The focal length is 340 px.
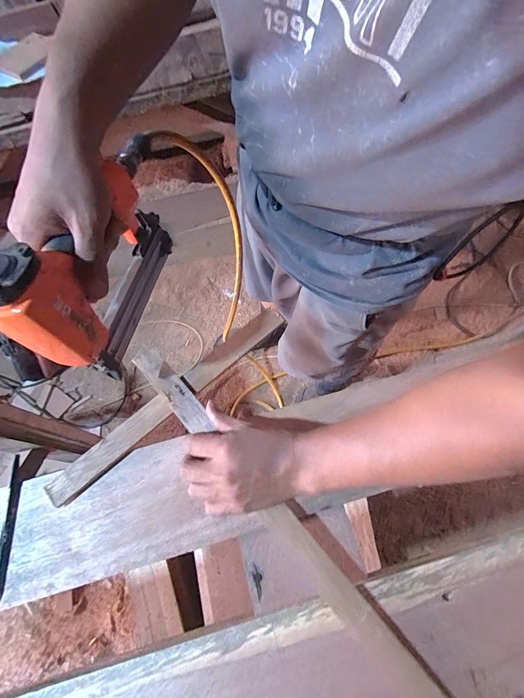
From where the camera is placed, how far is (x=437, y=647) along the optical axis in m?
0.340

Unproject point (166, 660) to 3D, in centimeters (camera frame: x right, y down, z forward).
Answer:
(-9.7, 31.6, 34.6)

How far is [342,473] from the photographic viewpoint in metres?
0.321

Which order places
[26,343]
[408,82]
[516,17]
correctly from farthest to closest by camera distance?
[26,343], [408,82], [516,17]

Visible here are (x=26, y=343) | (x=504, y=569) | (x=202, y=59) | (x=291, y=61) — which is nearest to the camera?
(x=291, y=61)

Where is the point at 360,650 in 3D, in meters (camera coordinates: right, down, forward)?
(0.099, 0.301, 0.341)

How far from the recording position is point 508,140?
16.4cm

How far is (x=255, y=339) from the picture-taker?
0.462m

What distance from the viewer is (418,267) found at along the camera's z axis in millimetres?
395

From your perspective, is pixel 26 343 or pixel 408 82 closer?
pixel 408 82

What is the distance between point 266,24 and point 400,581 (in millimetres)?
500

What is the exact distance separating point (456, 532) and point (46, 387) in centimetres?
148.4

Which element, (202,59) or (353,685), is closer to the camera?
(353,685)

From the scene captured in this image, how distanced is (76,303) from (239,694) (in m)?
0.401

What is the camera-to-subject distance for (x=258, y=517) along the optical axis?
0.390 metres

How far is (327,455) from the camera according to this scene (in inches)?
13.08

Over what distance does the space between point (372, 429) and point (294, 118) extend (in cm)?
26.4

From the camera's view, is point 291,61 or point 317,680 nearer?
point 291,61

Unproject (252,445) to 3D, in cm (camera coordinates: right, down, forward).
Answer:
(-1.0, 10.0, 35.6)

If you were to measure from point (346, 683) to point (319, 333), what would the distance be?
0.443m

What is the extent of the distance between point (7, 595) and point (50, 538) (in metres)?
0.062

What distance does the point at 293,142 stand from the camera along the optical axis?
0.897 feet

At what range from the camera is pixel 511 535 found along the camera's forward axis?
38.6 cm
